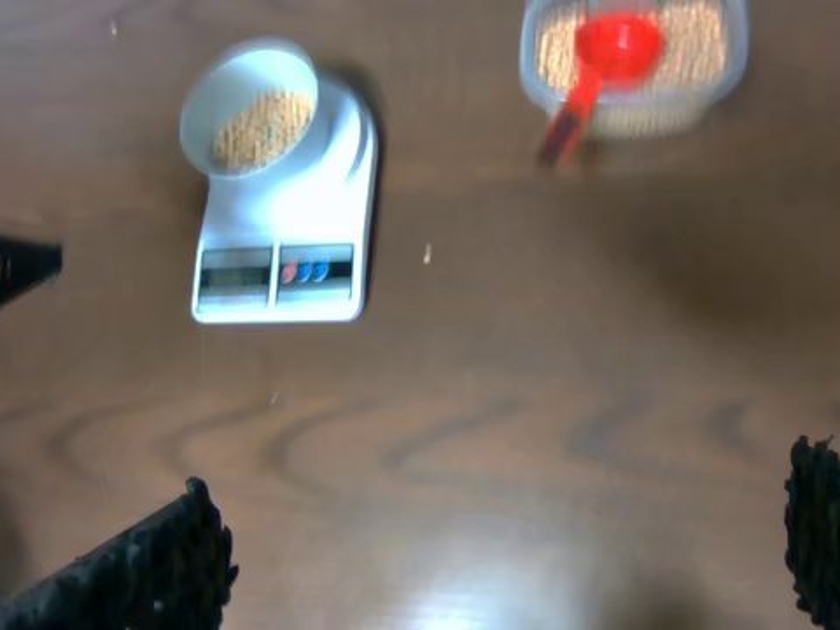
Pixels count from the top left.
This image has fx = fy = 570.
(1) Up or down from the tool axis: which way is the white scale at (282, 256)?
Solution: down
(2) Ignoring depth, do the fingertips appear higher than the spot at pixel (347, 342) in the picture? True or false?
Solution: false
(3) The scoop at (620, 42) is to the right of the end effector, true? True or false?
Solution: true
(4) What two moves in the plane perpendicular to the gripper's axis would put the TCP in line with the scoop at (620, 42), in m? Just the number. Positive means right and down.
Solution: [0.098, -0.079]
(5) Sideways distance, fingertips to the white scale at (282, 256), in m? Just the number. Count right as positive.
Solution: -0.171
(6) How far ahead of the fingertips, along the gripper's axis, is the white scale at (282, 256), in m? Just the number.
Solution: 0.375
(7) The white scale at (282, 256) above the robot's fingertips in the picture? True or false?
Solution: true
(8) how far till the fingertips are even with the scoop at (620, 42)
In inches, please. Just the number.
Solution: 15.5
